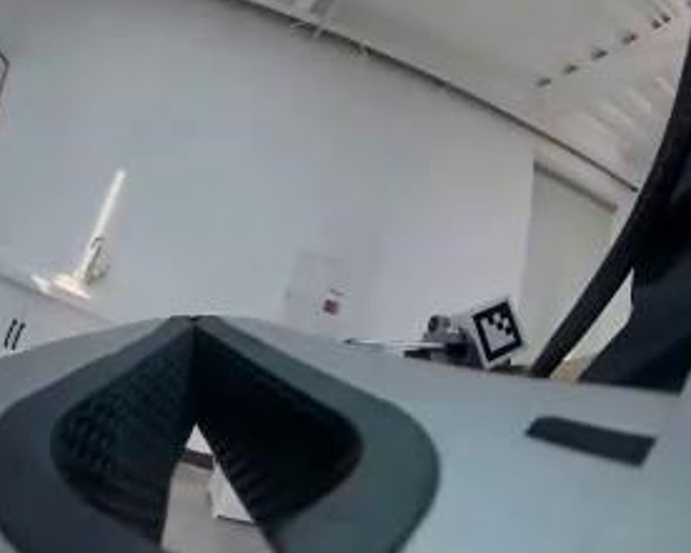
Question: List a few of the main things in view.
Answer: Gripper jaws, black-and-white square marker, white wall, ceiling

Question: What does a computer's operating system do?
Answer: It manages the computer's hardware and lets other programs run on it.

Question: How far is point (214, 138) from me, looking through this camera?
Answer: 6.7 feet.

Question: If I'm looking through this camera, how far away is the point @ (8, 306)?
Answer: 4.0 feet.

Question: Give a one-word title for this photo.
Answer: Gripper

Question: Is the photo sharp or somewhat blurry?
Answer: Somewhat blurry

Question: Taking depth into account, what's the distance between point (91, 133) and the point @ (8, 306)?
Answer: 3.6 feet.

Question: distance between point (316, 76) and point (201, 146)?
Answer: 3.2 feet.

